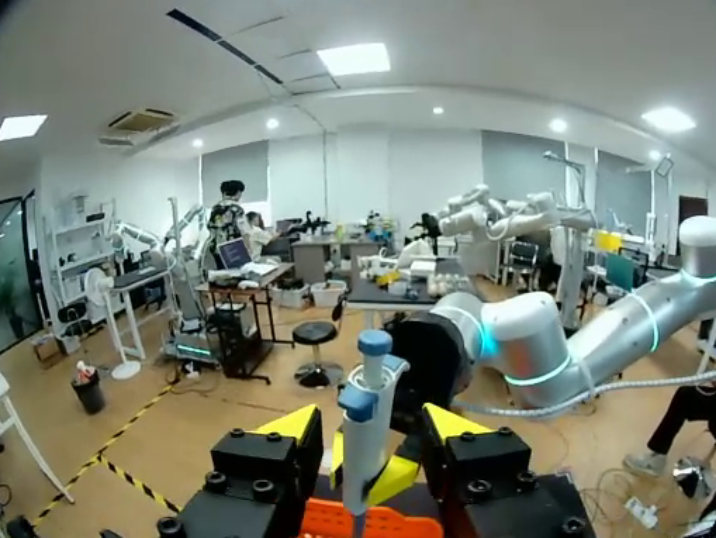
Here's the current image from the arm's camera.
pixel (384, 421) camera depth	0.5 ft
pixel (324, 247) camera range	12.3 ft
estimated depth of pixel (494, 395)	5.8 ft
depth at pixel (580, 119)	9.2 ft
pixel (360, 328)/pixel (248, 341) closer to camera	pixel (248, 341)
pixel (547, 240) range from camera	10.2 ft
